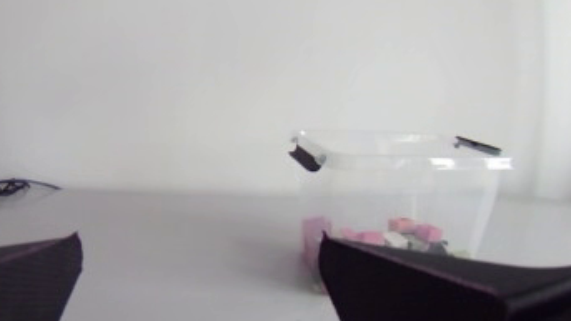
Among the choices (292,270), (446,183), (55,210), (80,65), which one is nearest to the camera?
(446,183)

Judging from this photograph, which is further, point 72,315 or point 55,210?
point 55,210

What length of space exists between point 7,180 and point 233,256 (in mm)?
562

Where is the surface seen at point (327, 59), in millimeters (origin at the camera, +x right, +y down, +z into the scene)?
(95, -216, 793)

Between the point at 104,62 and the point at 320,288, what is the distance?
60.7 centimetres

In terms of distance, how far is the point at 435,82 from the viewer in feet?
2.816

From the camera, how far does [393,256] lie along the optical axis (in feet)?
0.256

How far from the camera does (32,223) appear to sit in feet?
1.740

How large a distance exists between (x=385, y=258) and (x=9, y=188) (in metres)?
0.831

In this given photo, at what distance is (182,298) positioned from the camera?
15.93 inches

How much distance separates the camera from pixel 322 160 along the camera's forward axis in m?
0.390

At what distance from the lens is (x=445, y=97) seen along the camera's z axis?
2.863ft

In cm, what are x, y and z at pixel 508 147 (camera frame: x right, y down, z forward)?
(65.0, -3.1, 95.2)

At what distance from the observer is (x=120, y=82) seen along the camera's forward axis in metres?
0.715

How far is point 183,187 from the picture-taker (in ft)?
2.598

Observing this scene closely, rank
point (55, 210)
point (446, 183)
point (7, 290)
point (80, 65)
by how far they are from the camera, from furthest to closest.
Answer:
point (80, 65), point (55, 210), point (446, 183), point (7, 290)

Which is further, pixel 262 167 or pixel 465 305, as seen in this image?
pixel 262 167

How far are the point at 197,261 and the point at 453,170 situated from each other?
35.1 centimetres

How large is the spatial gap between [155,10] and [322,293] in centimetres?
61.7

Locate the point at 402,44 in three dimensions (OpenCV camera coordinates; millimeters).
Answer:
(280, -261, 821)

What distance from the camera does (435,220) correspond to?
1.424 feet

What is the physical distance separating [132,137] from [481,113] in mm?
870

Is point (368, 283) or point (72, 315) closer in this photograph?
point (368, 283)
